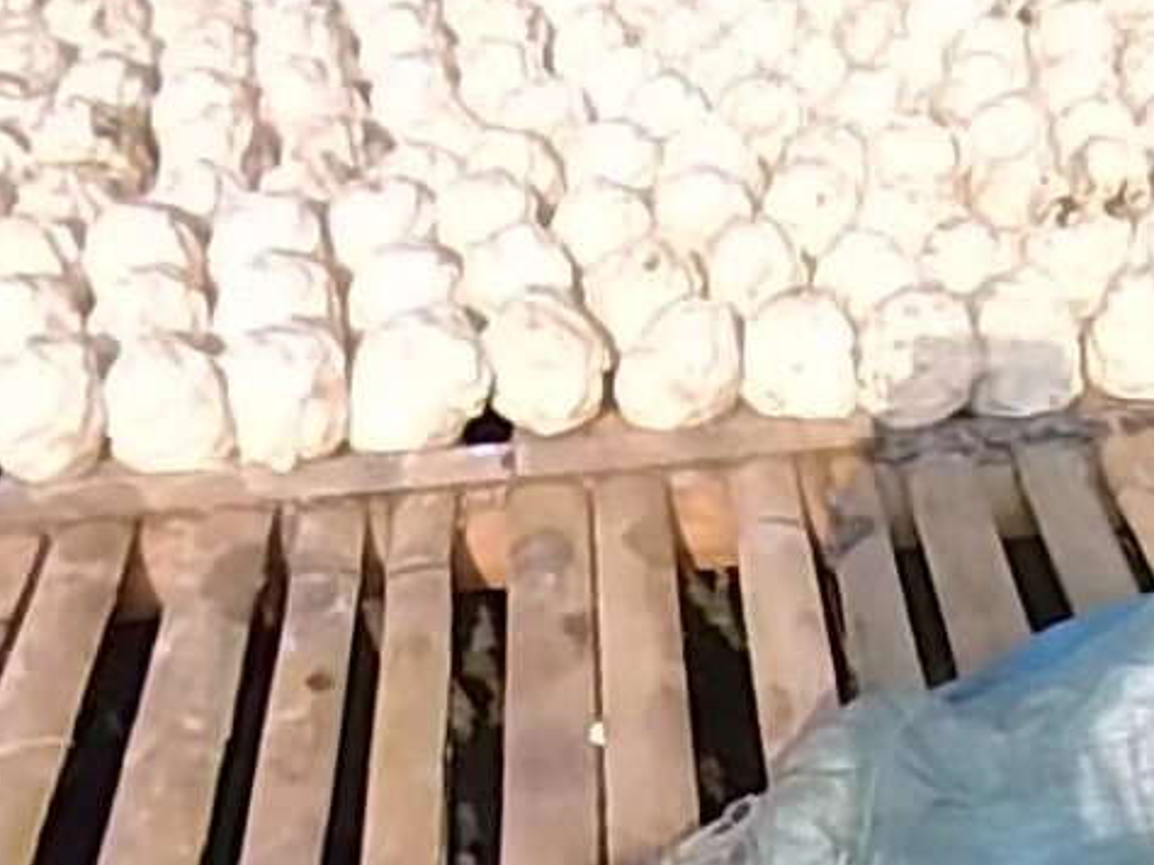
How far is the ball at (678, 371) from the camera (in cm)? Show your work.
Edge pixels: (677, 301), (677, 430)
Real size ≈ 8.9 cm
Size in pixels = 430 - 301 = 129 px
Focal length ≈ 1780 px
Distance from the camera = focal length * real size / size in pixels = 1780 * 8.9 / 129 = 122.8 cm
